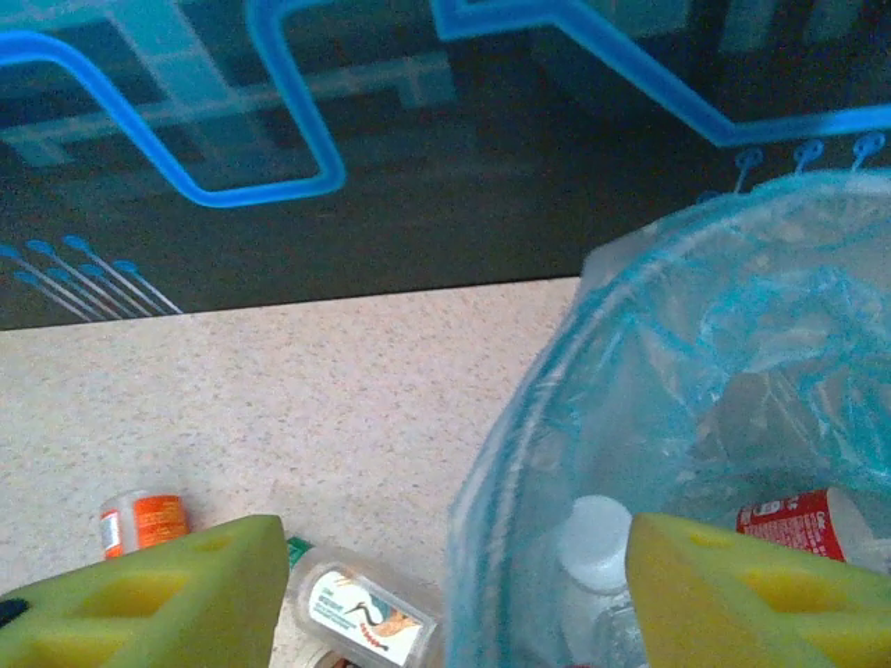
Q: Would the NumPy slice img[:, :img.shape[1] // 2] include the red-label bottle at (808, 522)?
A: no
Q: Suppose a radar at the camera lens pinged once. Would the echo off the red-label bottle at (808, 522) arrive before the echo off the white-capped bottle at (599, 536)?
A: no
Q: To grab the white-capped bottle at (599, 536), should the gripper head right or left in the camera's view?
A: right
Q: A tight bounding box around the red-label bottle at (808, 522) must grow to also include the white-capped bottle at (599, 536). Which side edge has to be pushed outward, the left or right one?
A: left
